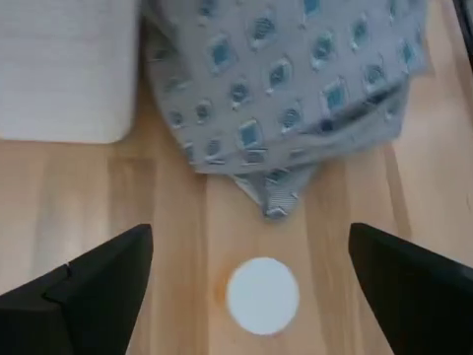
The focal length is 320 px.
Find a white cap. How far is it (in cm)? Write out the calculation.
Position in the image: (261, 294)
Opposite edges: (262, 257), (262, 334)
Apparent size = 334 - 257 = 77 px
Actual size: about 4.8 cm
Distance from the camera = focal length * actual size / apparent size = 320 * 4.8 / 77 = 19.9 cm
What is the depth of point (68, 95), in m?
0.200
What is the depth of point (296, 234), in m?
0.292
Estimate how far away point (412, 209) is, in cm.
32.5
